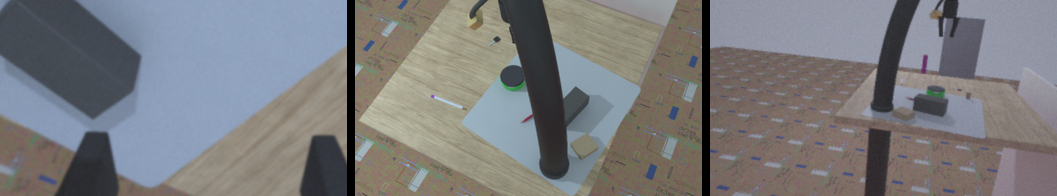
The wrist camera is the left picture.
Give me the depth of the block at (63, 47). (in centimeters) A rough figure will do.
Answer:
roughly 36cm
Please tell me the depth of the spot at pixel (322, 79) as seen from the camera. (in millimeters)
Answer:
roughly 429mm
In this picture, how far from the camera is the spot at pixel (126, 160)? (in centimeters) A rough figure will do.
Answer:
roughly 54cm
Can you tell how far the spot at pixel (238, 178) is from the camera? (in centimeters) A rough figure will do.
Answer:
roughly 55cm
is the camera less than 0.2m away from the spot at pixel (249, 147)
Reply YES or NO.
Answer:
NO
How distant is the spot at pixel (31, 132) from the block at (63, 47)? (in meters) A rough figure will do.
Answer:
roughly 1.57m
